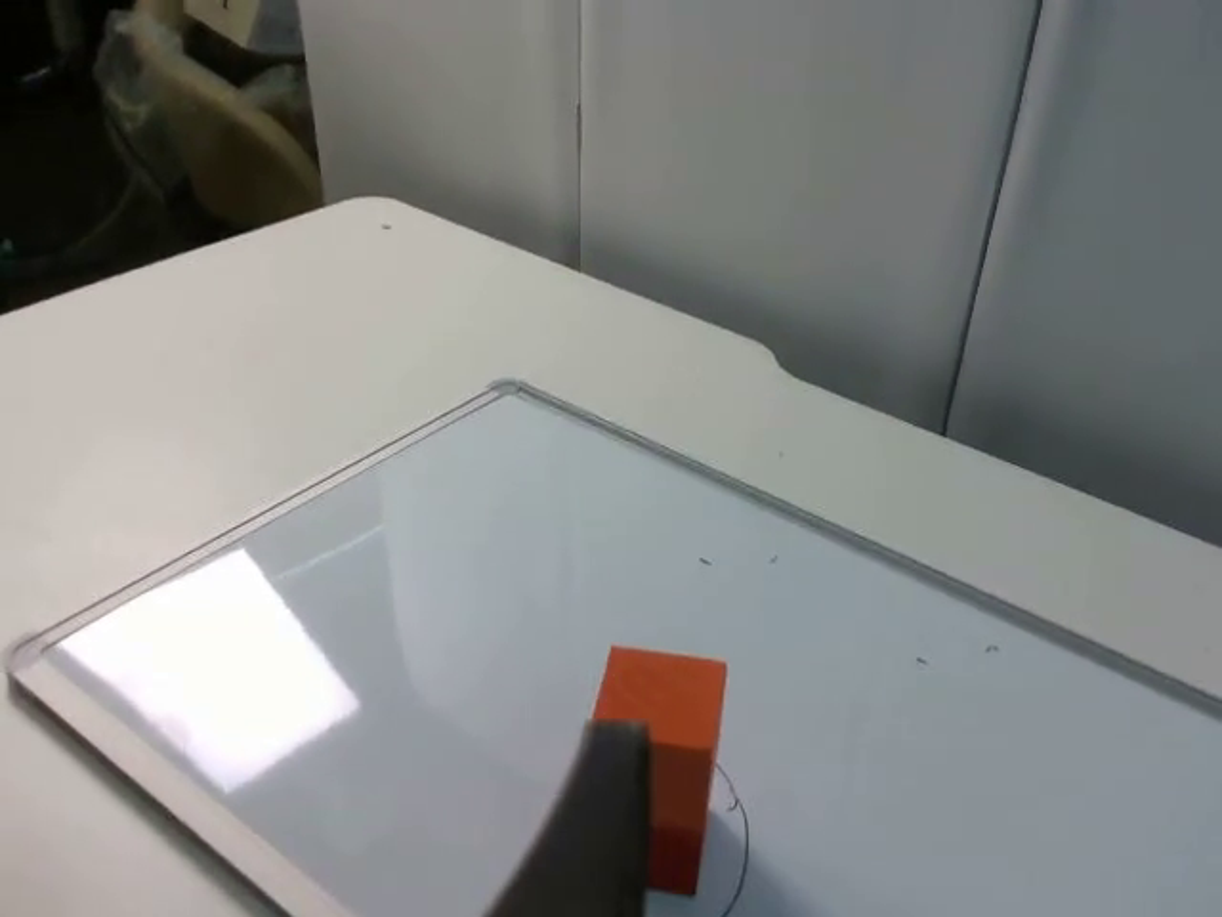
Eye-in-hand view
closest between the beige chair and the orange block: the orange block
